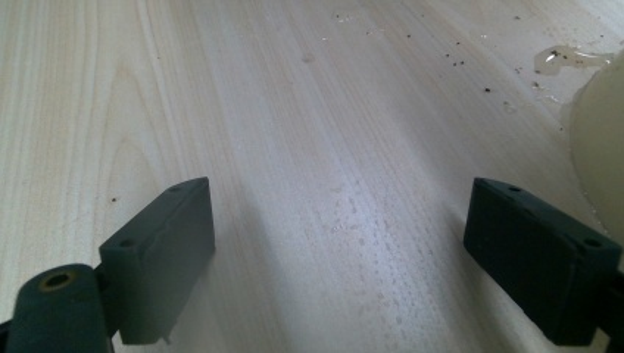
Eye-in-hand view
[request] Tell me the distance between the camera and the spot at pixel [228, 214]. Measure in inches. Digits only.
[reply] 4.2
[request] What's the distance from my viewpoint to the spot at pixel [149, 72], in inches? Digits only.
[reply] 5.5
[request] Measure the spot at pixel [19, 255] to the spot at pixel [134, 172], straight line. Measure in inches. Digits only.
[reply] 1.6
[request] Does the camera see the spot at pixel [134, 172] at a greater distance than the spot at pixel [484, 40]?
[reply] No
